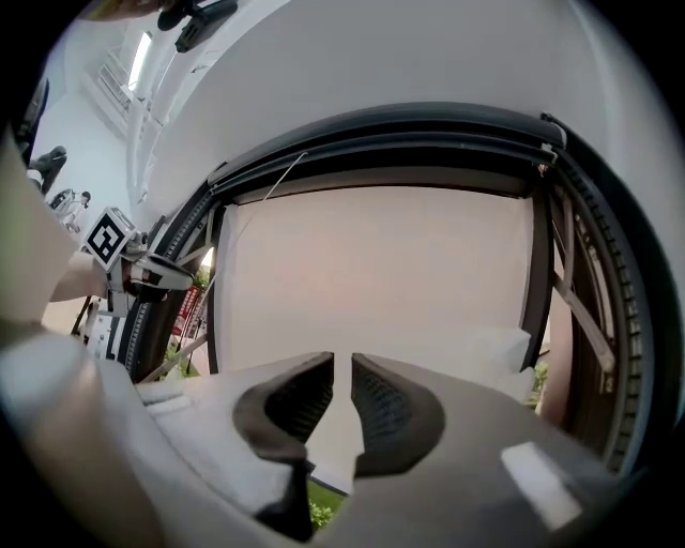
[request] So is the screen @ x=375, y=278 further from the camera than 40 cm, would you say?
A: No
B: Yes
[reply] A: No
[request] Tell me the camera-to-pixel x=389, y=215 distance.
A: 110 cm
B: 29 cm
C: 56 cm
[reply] B: 29 cm
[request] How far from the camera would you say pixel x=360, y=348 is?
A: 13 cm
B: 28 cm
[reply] B: 28 cm
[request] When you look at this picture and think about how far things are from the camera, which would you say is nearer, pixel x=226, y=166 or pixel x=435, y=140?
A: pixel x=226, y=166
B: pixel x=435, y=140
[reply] B: pixel x=435, y=140
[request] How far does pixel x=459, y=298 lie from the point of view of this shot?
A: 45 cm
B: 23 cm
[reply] B: 23 cm
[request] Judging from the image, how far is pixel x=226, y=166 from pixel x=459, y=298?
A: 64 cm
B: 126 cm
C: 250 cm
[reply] A: 64 cm
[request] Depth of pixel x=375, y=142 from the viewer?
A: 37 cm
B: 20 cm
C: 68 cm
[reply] B: 20 cm
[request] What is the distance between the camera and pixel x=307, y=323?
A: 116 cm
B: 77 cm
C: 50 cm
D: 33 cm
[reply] D: 33 cm
